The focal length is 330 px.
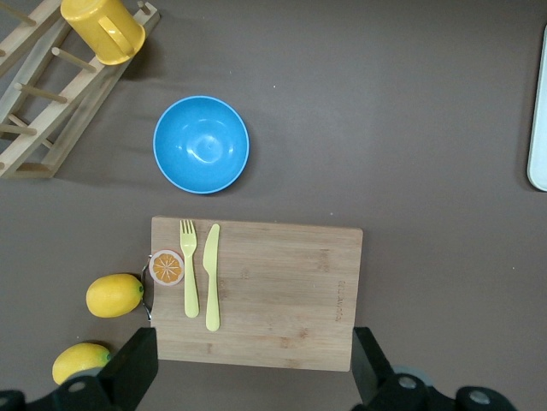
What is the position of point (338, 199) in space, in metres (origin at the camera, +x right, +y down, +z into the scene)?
(0.099, -0.015, 0.524)

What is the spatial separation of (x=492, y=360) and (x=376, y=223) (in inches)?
12.15

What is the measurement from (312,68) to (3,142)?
499 millimetres

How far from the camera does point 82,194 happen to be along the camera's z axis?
1.742 feet

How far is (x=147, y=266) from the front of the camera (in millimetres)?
538

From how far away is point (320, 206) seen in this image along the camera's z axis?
526 millimetres

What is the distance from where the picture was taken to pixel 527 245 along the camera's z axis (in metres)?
0.527

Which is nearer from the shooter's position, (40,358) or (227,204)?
(227,204)

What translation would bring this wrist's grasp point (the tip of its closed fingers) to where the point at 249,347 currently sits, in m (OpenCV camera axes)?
(-0.033, 0.164, 0.378)

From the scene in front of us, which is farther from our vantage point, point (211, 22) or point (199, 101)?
point (211, 22)

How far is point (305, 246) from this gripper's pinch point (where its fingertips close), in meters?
0.359

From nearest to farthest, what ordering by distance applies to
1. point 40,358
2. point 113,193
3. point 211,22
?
1. point 211,22
2. point 113,193
3. point 40,358

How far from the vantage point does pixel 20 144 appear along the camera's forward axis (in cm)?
43.5

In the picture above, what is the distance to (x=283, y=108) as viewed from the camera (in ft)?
1.672

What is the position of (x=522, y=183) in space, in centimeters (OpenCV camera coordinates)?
(38.7, -4.0, 51.6)

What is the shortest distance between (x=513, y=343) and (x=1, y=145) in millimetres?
892

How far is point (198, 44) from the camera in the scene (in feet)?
1.643

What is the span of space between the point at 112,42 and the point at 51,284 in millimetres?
401

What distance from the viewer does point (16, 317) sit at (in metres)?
0.559

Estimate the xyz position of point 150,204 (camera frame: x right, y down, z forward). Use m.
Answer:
(-0.201, -0.008, 0.531)

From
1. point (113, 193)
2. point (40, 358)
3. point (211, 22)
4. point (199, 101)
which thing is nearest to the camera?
point (199, 101)

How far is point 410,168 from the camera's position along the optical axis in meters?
0.516

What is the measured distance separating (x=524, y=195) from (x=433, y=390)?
0.542 meters

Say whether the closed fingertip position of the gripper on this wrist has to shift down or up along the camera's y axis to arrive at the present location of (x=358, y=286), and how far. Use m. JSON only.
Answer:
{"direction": "down", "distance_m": 0.063}

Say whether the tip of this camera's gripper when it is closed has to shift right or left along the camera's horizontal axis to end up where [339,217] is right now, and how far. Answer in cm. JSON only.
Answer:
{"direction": "right", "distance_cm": 11.1}

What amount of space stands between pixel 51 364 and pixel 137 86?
1.618 ft
